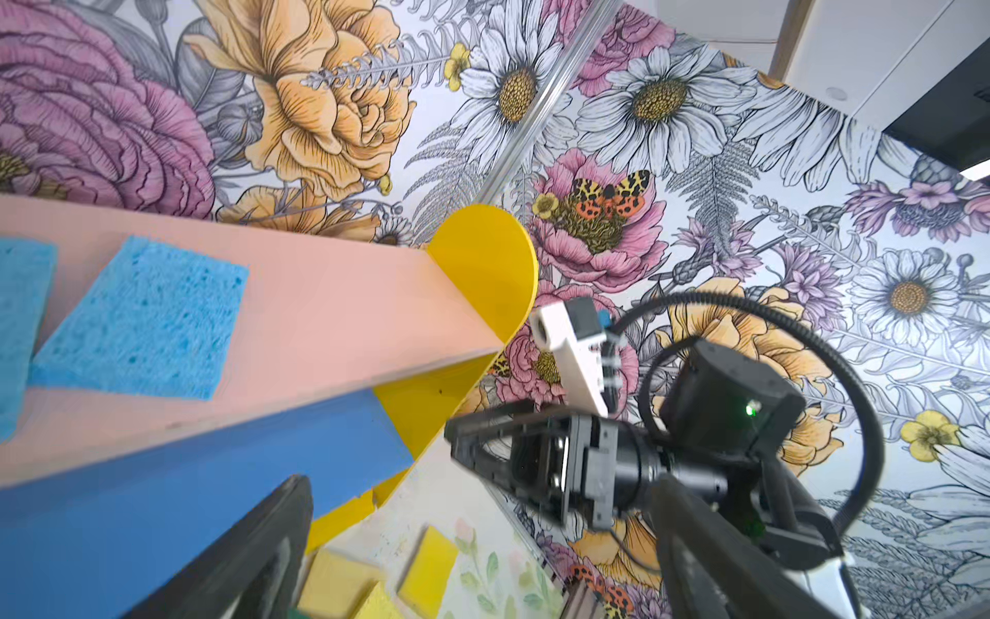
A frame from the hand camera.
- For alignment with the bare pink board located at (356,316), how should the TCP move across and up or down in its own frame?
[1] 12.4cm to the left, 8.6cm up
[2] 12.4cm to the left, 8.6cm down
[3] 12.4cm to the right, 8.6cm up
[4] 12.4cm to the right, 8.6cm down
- [2]
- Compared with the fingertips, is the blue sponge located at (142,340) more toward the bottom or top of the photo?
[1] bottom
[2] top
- [2]
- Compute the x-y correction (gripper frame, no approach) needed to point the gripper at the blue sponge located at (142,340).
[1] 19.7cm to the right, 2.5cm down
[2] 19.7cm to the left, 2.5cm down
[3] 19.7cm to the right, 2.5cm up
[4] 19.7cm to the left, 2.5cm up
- [2]
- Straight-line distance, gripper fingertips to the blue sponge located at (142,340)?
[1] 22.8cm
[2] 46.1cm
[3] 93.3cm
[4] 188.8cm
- [1]
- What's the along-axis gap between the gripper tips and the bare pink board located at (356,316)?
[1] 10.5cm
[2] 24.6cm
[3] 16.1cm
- [2]
